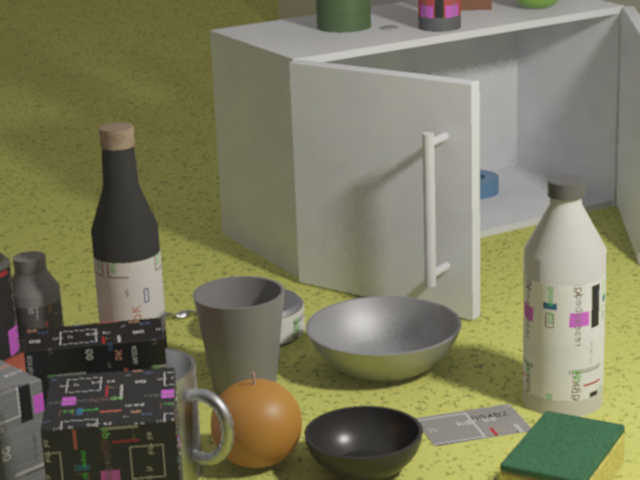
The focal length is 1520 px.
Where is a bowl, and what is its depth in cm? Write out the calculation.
Location: (384, 336)
Edge pixels: (310, 339), (456, 339)
Span in pixels = 456 - 310 = 146 px
True span ≈ 12.9 cm
Distance from the camera = focal length * true span / span in pixels = 1520 * 12.9 / 146 = 134.3 cm
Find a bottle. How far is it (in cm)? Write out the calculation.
Location: (125, 236)
Edge pixels: (92, 239), (158, 233)
Span in pixels = sqrt((158 - 92)^2 + (239 - 233)^2) = 66 px
True span ≈ 5.8 cm
Distance from the camera = focal length * true span / span in pixels = 1520 * 5.8 / 66 = 133.6 cm
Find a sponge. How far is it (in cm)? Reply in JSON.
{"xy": [566, 450], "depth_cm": 114.4}
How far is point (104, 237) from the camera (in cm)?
133.2
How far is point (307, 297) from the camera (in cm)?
155.8
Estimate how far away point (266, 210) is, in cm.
164.8
